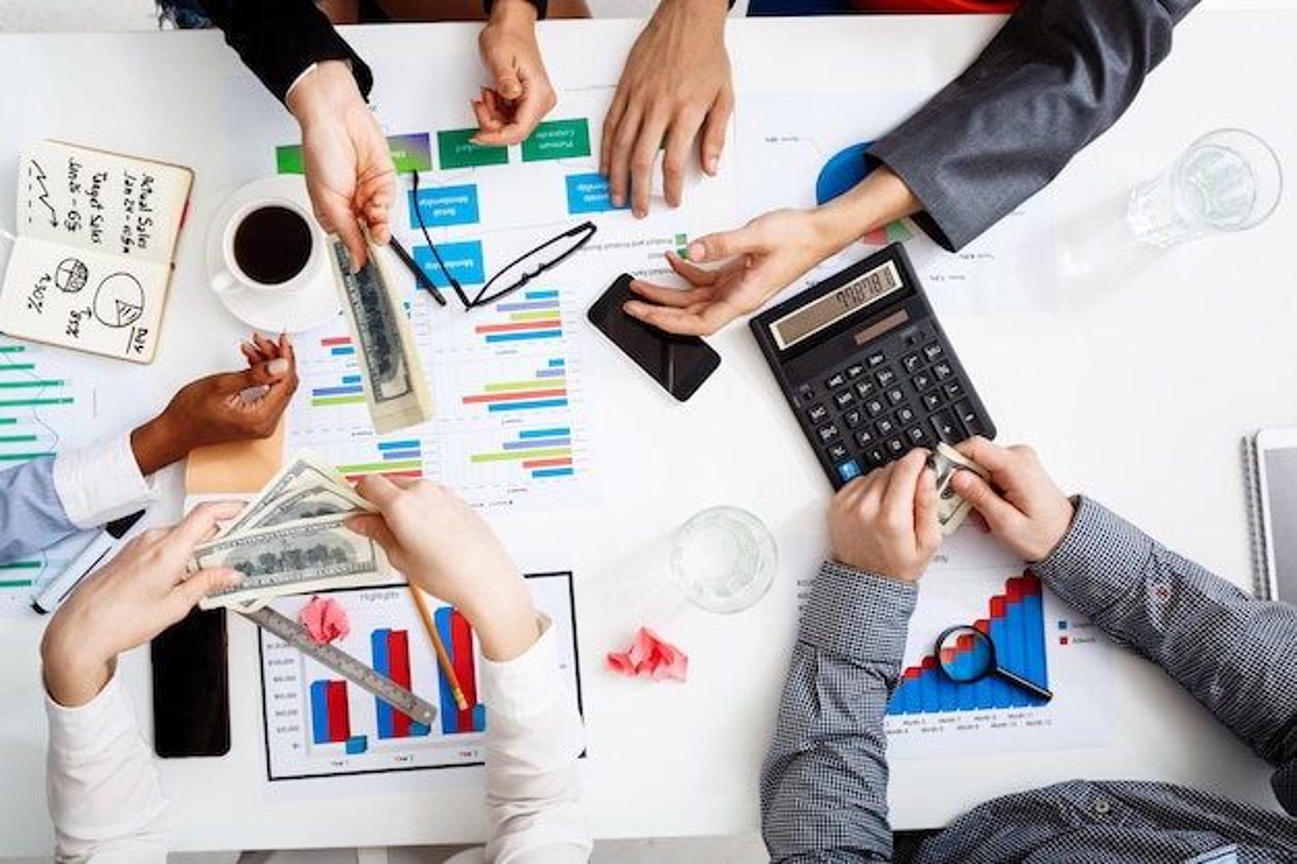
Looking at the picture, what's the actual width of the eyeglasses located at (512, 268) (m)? 0.136 m wide.
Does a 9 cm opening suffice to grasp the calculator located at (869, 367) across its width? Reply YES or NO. NO
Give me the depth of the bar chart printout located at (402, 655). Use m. That's 1.236 m.
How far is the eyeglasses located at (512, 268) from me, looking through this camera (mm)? Looks like 1241 mm.
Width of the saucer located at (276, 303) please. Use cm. 13.7 cm
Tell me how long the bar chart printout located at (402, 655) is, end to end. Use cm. I'd put the bar chart printout located at (402, 655) at 28.9 cm.
